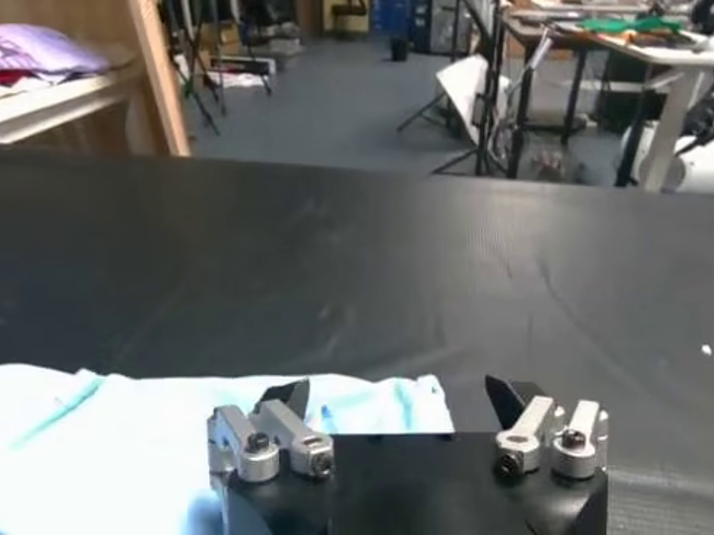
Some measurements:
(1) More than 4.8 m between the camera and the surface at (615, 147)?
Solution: no
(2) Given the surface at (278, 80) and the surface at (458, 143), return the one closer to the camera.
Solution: the surface at (458, 143)
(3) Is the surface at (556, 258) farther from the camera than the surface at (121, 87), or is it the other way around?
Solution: the surface at (121, 87)
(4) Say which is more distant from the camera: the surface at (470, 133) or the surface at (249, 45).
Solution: the surface at (249, 45)
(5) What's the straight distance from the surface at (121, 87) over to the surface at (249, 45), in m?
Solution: 4.57 m
